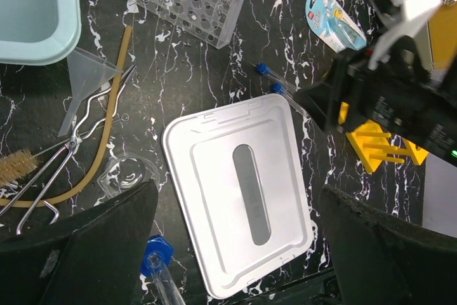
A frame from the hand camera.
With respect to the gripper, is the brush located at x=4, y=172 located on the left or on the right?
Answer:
Left.
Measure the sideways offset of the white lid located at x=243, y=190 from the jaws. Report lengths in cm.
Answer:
Right 0.7 centimeters.
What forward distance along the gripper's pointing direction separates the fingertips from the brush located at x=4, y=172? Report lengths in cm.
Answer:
8.4 centimeters.
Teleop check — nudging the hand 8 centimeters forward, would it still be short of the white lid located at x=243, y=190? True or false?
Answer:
True.
